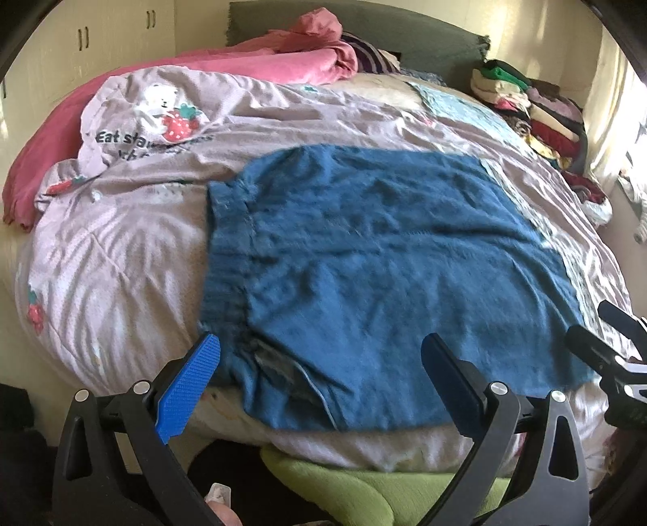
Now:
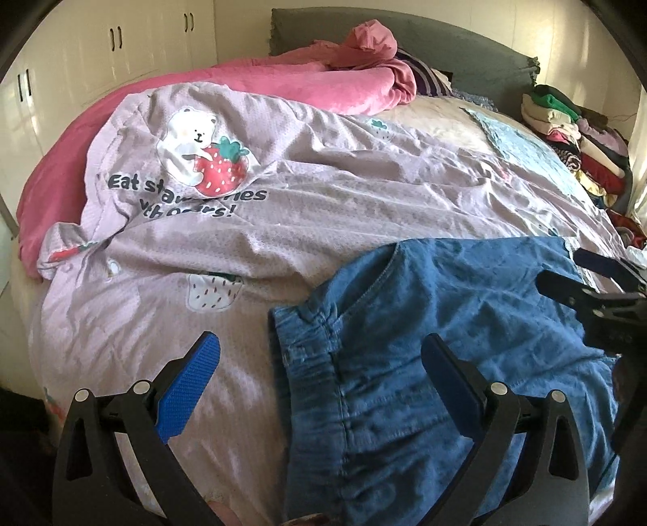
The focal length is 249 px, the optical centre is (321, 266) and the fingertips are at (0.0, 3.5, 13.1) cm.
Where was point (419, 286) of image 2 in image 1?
[315, 164]
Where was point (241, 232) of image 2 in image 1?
[193, 153]
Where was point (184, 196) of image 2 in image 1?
[153, 142]
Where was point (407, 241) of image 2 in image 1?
[310, 145]
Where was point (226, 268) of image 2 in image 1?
[181, 176]
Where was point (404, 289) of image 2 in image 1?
[302, 166]
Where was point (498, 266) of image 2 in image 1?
[396, 162]
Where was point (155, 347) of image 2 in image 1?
[124, 226]
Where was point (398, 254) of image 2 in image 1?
[300, 149]
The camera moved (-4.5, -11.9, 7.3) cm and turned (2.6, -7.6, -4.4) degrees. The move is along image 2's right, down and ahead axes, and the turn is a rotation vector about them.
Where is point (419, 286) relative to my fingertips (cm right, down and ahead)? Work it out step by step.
Match in image 1: (315, 164)
Lens distortion: too large to triangulate
Depth by eye: about 19.7 cm
Right of the camera: about 8.3 cm
Down from the camera: about 1.6 cm
Offset = (right, down, depth) - fingertips = (8.3, 1.6, 19.7) - (0.0, 3.5, 13.1) = (8.3, -1.9, 6.6) cm
Would closing now pinch that exact spot? no
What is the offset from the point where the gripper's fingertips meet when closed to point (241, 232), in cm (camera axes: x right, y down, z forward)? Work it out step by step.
Match in image 1: (193, 153)
Lens distortion: too large to triangulate
Depth by eye: about 23.7 cm
Right of the camera: about -7.9 cm
Down from the camera: about -3.4 cm
Offset = (right, down, depth) - fingertips = (-7.9, -3.4, 23.7) - (0.0, 3.5, 13.1) = (-7.9, -6.9, 10.6) cm
Would closing now pinch that exact spot? no
